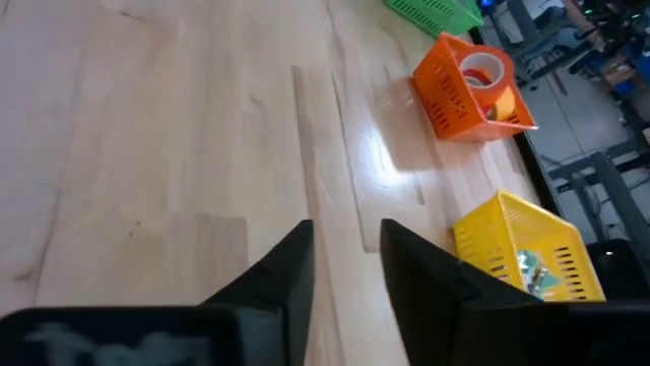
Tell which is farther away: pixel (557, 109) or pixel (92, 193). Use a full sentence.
Between pixel (557, 109) and pixel (92, 193), the one lying at greater depth is pixel (557, 109).
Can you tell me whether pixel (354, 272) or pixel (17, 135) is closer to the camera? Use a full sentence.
Of pixel (17, 135) and pixel (354, 272), the one nearer the lens is pixel (17, 135).
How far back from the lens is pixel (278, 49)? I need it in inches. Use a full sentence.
Pixel (278, 49) is at a depth of 10.7 in.
